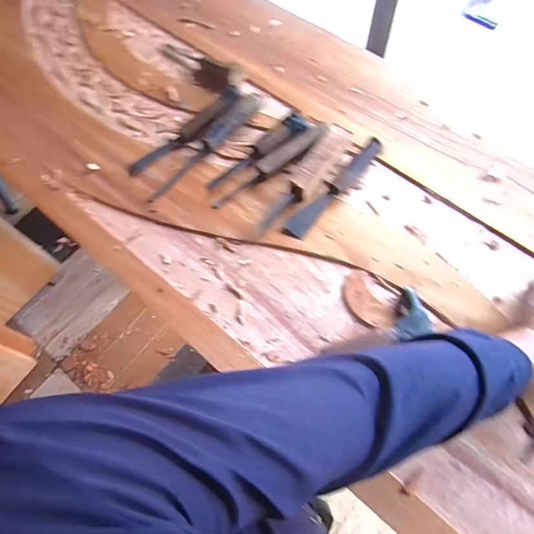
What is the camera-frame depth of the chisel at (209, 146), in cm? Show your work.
Opposite edges: (150, 202), (258, 95)
Actual size across the line of sight: about 24.3 cm
Apparent size = sqrt((258 - 150)^2 + (202 - 95)^2) = 152 px
Focal length: about 400 px
Depth = focal length * actual size / apparent size = 400 * 24.3 / 152 = 63.9 cm
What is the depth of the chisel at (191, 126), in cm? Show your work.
Opposite edges: (134, 176), (238, 90)
Actual size across the line of sight: about 22.0 cm
Apparent size = sqrt((238 - 134)^2 + (176 - 90)^2) = 135 px
Depth = focal length * actual size / apparent size = 400 * 22.0 / 135 = 65.2 cm
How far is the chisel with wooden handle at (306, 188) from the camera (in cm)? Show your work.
Opposite edges: (343, 129), (257, 239)
Actual size across the line of sight: about 21.1 cm
Apparent size = sqrt((343 - 257)^2 + (239 - 129)^2) = 140 px
Depth = focal length * actual size / apparent size = 400 * 21.1 / 140 = 60.3 cm
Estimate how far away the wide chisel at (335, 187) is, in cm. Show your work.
Opposite edges: (380, 142), (288, 236)
Actual size across the line of sight: about 19.7 cm
Apparent size = sqrt((380 - 288)^2 + (236 - 142)^2) = 132 px
Depth = focal length * actual size / apparent size = 400 * 19.7 / 132 = 59.7 cm
